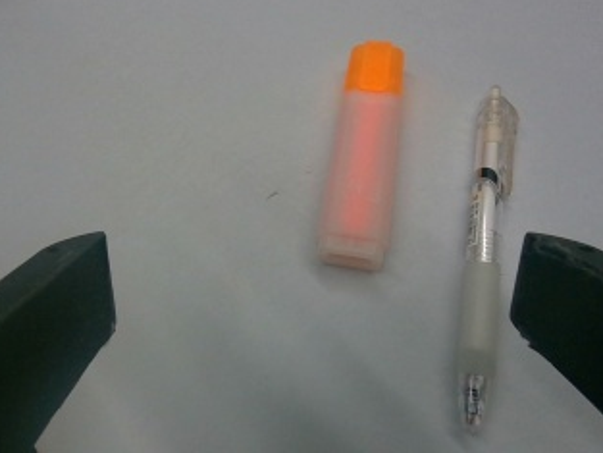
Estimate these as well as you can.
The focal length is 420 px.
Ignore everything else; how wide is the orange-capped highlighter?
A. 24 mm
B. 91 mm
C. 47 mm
A. 24 mm
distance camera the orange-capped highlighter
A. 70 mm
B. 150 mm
B. 150 mm
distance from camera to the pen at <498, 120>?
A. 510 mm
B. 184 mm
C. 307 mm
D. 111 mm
B. 184 mm
